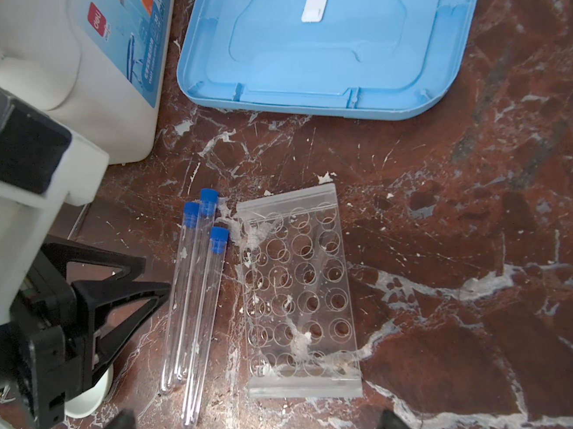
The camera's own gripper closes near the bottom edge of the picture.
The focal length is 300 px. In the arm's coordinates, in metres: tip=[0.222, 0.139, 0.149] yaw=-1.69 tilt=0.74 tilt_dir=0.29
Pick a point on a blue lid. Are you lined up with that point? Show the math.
Blue lid: at (372, 62)
Spot straight below the gripper: (313, 362)
Error right in the picture ≈ 0.061 m
Error up in the picture ≈ 0.225 m
Picture right, in the arm's axes = (cos(yaw), sin(yaw)) = (cos(-1.69), sin(-1.69)) = (-0.119, -0.993)
Picture up, in the arm's axes = (-sin(yaw), cos(yaw)) = (0.993, -0.119)
Move = error right * picture right + error up * picture up = 0.061 * (-0.119, -0.993) + 0.225 * (0.993, -0.119) = (0.216, -0.087) m
Target = tip + move = (0.222, 0.139) + (0.216, -0.087) = (0.438, 0.052) m
Length of the move = sqrt(0.216^2 + (-0.087)^2) = 0.233 m
Lined up (within 0.02 m)? 0.233 >= 0.02, so no
